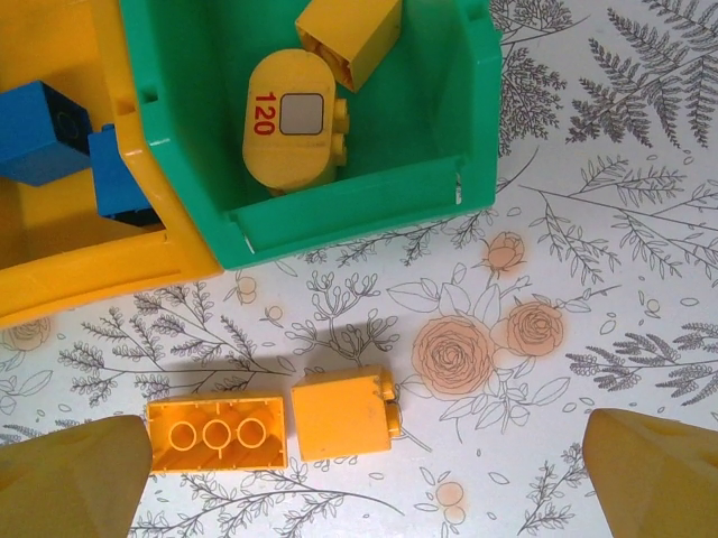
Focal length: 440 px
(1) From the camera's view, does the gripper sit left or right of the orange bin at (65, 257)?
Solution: right
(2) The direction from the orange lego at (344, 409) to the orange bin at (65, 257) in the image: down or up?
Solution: up
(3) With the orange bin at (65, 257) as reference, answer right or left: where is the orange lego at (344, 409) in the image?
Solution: right
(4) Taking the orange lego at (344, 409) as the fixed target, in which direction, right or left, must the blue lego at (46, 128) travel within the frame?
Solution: right
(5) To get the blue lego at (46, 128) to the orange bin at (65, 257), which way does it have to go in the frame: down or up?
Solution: down
